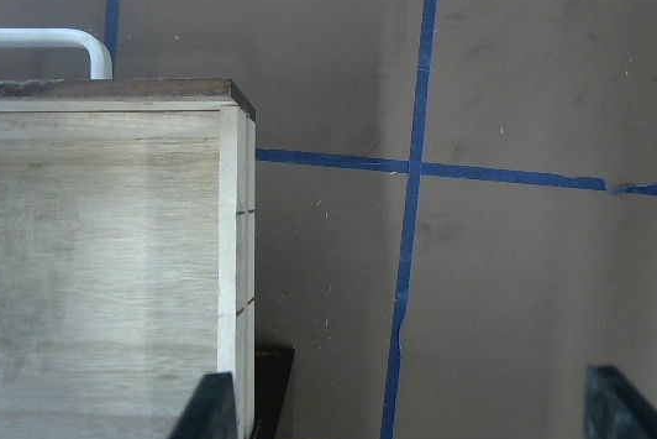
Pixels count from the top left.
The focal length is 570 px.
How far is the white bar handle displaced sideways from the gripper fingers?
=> It comes to 156 mm to the left.
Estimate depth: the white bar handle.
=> Its depth is about 313 mm.
